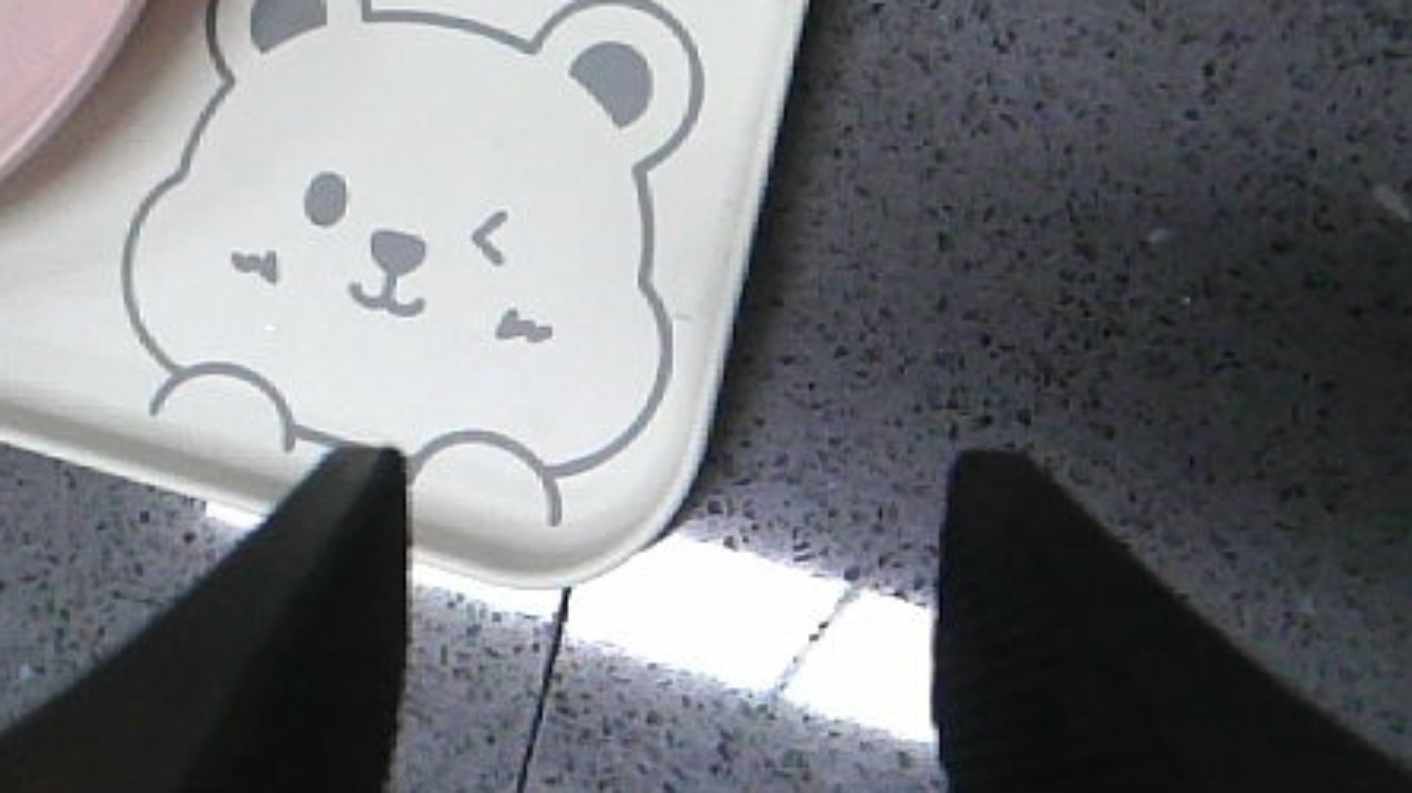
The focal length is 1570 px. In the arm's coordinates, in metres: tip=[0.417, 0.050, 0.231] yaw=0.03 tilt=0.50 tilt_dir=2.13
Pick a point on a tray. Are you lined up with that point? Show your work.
Tray: at (410, 176)
Spot straight below the gripper: (915, 399)
Error right in the image ≈ -0.099 m
Error up in the image ≈ 0.040 m
Image right, in the arm's axes = (cos(yaw), sin(yaw)) = (cos(0.03), sin(0.03)) = (1.000, 0.030)
Image up, in the arm's axes = (-sin(yaw), cos(yaw)) = (-0.030, 1.000)
Move = error right · image right + error up · image up = -0.099 · (1.000, 0.030) + 0.040 · (-0.030, 1.000) = (-0.100, 0.037) m
Target = tip + move = (0.417, 0.050) + (-0.100, 0.037) = (0.317, 0.087) m
Distance to move = √((-0.100)² + 0.037²) = 0.107 m
Lined up (within 0.02 m)? 0.107 ≥ 0.02, so no
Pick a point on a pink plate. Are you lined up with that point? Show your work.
Pink plate: at (1, 45)
Spot straight below the gripper: (915, 399)
Error right in the image ≈ -0.190 m
Error up in the image ≈ 0.066 m
Image right, in the arm's axes = (cos(yaw), sin(yaw)) = (cos(0.03), sin(0.03)) = (1.000, 0.030)
Image up, in the arm's axes = (-sin(yaw), cos(yaw)) = (-0.030, 1.000)
Move = error right · image right + error up · image up = -0.190 · (1.000, 0.030) + 0.066 · (-0.030, 1.000) = (-0.192, 0.060) m
Target = tip + move = (0.417, 0.050) + (-0.192, 0.060) = (0.225, 0.110) m
Distance to move = √((-0.192)² + 0.060²) = 0.201 m
Lined up (within 0.02 m)? 0.201 ≥ 0.02, so no
